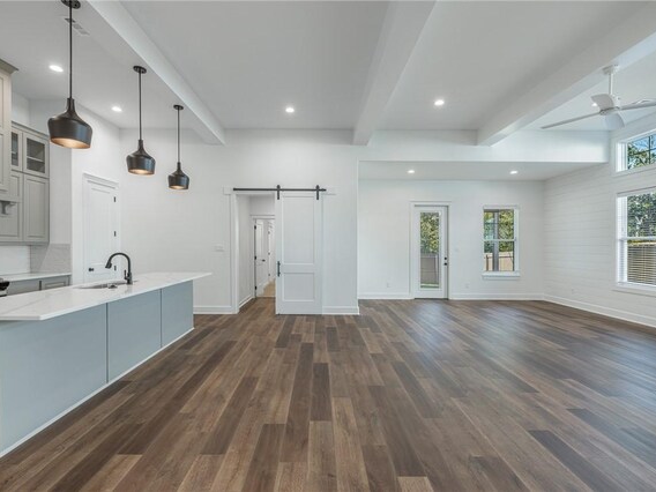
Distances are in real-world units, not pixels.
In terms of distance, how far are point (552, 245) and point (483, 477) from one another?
725 cm

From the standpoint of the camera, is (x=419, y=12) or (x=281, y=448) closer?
(x=281, y=448)

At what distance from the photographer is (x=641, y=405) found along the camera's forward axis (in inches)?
102

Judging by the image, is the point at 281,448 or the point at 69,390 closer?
the point at 281,448

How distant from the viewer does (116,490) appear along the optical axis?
1530mm

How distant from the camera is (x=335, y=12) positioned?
9.07ft

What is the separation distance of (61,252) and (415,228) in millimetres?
6873

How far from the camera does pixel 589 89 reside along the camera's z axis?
4.04m

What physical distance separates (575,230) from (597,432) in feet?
19.3

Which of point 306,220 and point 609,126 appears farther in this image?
point 306,220

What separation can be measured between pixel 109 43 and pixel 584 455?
16.1 feet

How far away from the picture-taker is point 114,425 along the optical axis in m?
2.10

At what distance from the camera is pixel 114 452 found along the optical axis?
1823mm

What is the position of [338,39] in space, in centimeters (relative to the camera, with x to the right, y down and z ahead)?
(10, -217, 317)

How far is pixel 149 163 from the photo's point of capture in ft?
10.9

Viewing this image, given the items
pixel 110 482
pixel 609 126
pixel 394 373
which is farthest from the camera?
pixel 609 126

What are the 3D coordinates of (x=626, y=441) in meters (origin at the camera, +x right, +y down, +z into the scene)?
(1.99, 1.31, 2.11)

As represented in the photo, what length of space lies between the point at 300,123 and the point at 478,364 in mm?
4523

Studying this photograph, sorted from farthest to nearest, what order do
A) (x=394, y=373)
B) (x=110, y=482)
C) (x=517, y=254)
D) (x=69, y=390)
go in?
(x=517, y=254) > (x=394, y=373) > (x=69, y=390) > (x=110, y=482)

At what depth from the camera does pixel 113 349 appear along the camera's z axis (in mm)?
2784

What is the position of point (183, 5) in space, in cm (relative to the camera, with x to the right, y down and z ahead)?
(-131, -217, 263)

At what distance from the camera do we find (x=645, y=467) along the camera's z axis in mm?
1877

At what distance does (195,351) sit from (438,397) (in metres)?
2.77
